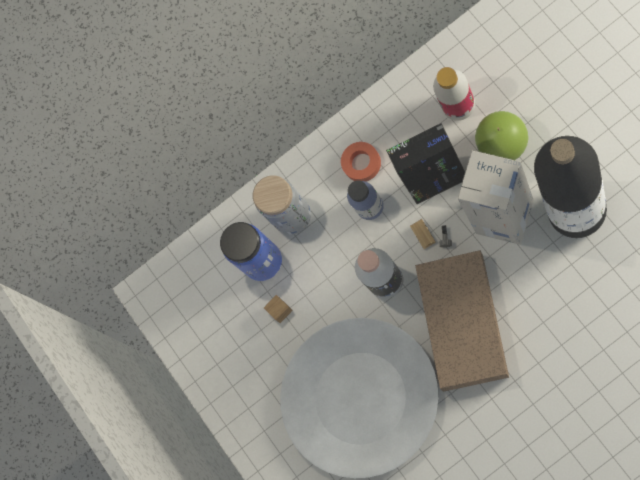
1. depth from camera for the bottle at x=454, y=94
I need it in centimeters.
225
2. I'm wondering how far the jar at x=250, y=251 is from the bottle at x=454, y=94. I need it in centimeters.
38
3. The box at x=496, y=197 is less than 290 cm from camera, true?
yes
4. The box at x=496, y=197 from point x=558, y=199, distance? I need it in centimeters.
9
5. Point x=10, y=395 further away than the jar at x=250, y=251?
yes
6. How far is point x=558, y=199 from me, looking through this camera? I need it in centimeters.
206
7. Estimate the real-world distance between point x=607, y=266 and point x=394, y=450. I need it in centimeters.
42
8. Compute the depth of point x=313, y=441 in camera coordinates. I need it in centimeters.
227
